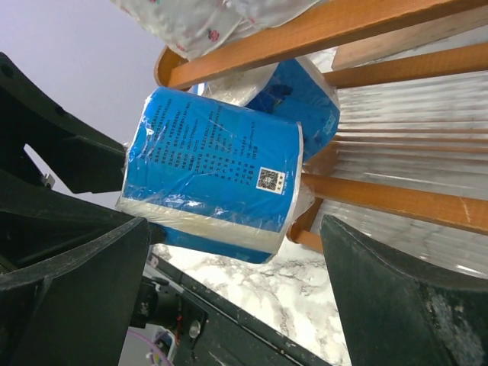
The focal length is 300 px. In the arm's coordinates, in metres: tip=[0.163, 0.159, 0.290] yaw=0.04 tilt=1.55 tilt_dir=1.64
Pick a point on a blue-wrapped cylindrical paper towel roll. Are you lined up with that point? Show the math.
Blue-wrapped cylindrical paper towel roll: at (214, 167)
Where the gripper would land if it went straight down: (430, 321)
Gap right in the image: about -0.008 m
Gap up in the image: about 0.036 m
Image right, in the arm's axes = (cos(yaw), sin(yaw)) = (cos(0.04), sin(0.04)) = (0.999, 0.040)
Image up, in the arm's axes = (-sin(yaw), cos(yaw)) = (-0.040, 0.999)
Move = gap right * image right + gap up * image up = -0.008 * (0.999, 0.040) + 0.036 * (-0.040, 0.999) = (-0.009, 0.036) m
New position = tip + move = (0.163, 0.159) + (-0.009, 0.036) = (0.154, 0.195) m
Length of the move = sqrt((-0.009)^2 + 0.036^2) = 0.037 m
Lined up (within 0.02 m)? 0.037 >= 0.02, so no
